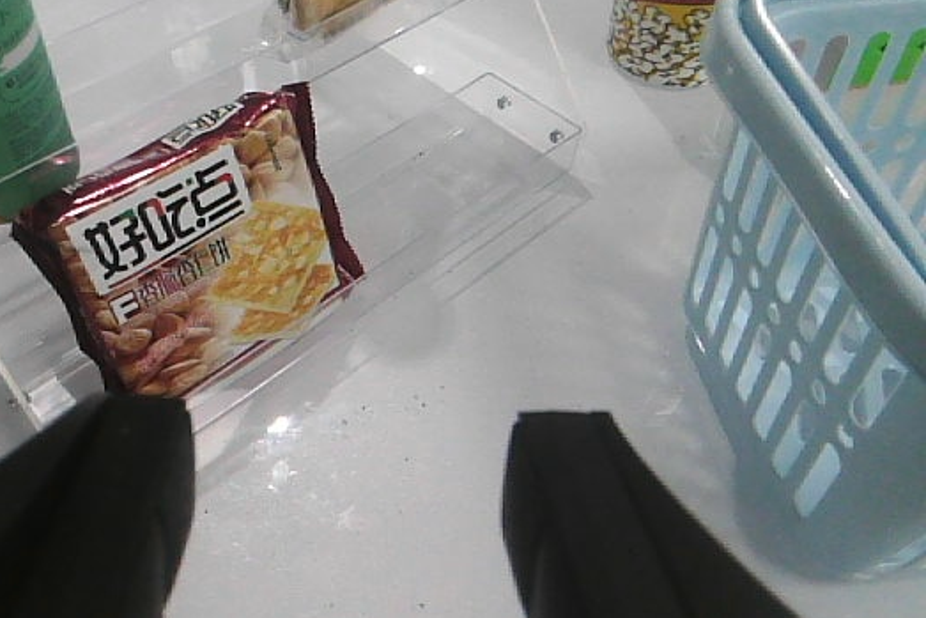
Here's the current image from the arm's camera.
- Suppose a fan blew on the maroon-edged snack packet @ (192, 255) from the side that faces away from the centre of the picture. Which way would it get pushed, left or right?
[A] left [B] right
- B
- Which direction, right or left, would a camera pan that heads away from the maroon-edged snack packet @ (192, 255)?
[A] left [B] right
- B
